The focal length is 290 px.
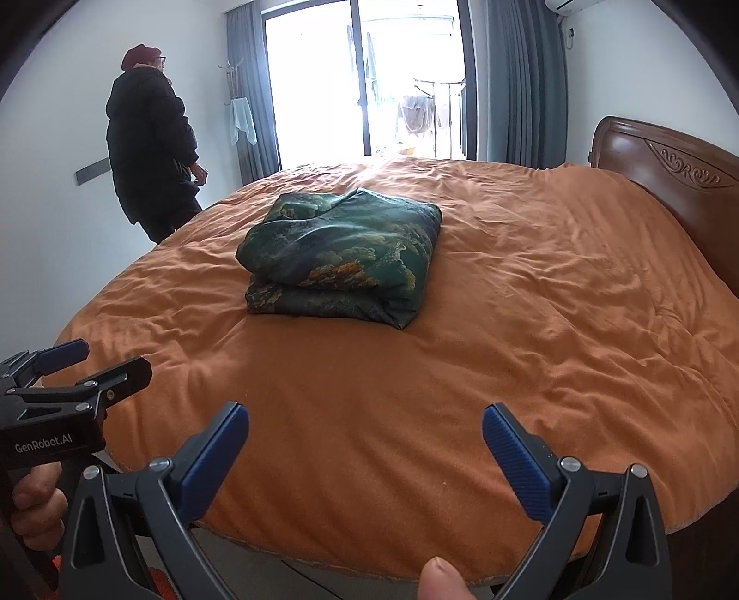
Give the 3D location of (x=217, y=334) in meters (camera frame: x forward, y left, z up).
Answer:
(0.392, 0.232, -0.028)

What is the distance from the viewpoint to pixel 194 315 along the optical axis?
1.414 ft

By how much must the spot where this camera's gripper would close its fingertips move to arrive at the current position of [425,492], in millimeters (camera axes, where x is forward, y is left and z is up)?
(79, -49, -118)

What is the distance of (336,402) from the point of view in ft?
0.95

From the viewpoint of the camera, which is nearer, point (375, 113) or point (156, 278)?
point (156, 278)

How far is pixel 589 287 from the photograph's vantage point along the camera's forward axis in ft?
1.35

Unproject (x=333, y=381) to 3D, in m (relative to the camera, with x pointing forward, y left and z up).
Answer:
(0.310, 0.039, -0.074)

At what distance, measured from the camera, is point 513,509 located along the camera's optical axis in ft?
0.59

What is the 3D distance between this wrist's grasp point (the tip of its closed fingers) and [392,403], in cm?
16.7

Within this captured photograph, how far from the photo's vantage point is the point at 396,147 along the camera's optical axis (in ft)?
7.75

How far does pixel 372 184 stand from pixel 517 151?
1.58 m

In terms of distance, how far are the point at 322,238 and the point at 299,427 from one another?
0.802 feet

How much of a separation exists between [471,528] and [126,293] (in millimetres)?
777

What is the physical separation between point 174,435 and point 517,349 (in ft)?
1.39

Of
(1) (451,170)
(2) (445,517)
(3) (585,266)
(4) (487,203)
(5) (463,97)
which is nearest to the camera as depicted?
(2) (445,517)

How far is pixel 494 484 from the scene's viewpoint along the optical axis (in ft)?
0.66

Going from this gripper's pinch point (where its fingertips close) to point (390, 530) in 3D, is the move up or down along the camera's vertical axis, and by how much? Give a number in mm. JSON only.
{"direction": "down", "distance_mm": 145}

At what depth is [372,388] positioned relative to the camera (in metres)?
0.30

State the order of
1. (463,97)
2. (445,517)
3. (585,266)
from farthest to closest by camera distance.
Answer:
(463,97), (585,266), (445,517)

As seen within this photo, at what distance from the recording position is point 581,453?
0.676 ft

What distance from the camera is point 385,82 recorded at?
1911 mm

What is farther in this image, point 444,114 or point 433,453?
point 444,114

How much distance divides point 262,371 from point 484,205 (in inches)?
30.37

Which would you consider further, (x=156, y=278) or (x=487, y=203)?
(x=487, y=203)

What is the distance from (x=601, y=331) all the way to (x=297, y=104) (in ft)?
9.27

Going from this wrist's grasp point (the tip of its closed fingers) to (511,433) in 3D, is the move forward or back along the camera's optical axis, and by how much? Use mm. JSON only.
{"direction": "back", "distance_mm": 45}

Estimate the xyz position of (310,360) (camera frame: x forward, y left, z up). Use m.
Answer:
(0.338, 0.070, -0.054)
